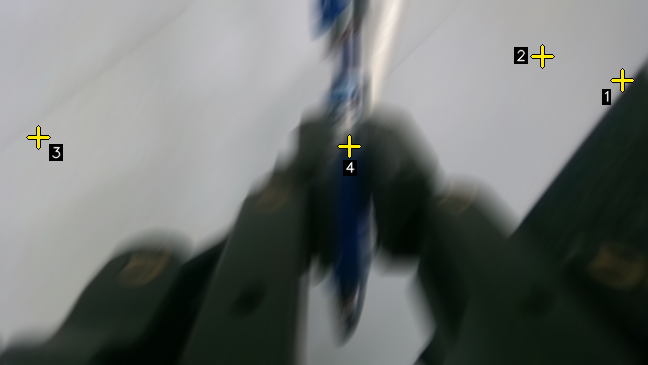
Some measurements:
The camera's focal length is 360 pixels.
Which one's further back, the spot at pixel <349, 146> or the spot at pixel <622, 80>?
the spot at pixel <622, 80>
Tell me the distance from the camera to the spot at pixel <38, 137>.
approximately 0.152m
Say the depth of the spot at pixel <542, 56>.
approximately 0.207m
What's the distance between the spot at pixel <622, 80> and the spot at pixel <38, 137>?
approximately 0.317m
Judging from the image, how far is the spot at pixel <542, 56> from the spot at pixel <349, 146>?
approximately 0.176m
